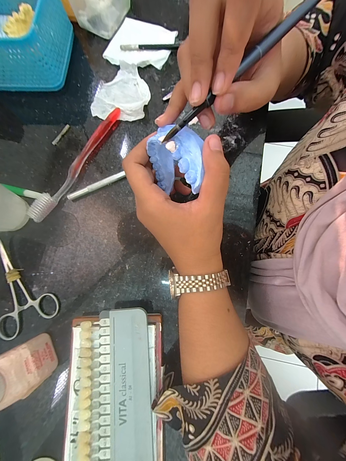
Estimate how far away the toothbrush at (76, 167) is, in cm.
23.7
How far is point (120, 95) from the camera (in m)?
0.246
